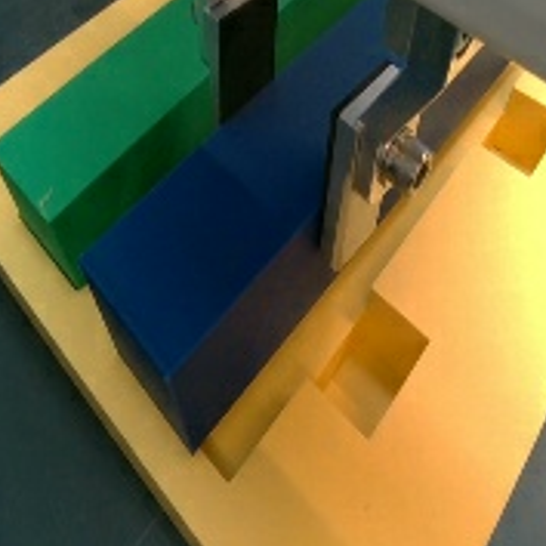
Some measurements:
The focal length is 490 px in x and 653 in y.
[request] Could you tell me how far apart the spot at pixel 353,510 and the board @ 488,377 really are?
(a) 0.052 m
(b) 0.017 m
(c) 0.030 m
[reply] (a)
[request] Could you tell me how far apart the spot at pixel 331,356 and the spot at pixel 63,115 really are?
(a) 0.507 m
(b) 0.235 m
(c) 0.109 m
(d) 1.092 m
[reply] (c)
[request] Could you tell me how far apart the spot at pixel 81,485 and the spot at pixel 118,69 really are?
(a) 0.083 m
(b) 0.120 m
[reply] (b)
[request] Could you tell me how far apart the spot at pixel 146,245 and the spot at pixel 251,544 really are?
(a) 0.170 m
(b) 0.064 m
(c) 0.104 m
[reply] (b)
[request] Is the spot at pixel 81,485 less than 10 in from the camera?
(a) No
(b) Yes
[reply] (b)
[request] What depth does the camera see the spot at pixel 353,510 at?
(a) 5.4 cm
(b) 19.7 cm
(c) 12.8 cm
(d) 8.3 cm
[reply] (c)
